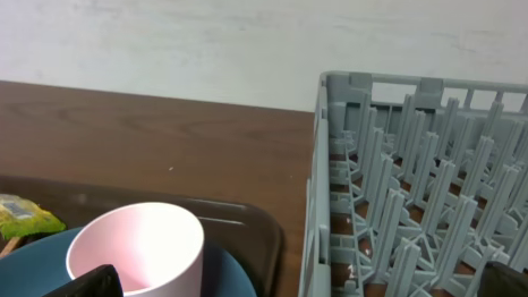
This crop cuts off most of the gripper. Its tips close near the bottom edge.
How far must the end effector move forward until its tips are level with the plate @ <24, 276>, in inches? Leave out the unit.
4.8
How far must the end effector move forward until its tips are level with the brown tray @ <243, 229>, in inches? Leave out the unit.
8.9
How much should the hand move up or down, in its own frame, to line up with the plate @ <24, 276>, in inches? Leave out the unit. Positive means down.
4.1
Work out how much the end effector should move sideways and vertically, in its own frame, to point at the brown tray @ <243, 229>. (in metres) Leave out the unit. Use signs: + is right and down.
[-0.048, 0.138]
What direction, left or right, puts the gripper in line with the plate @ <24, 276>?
left
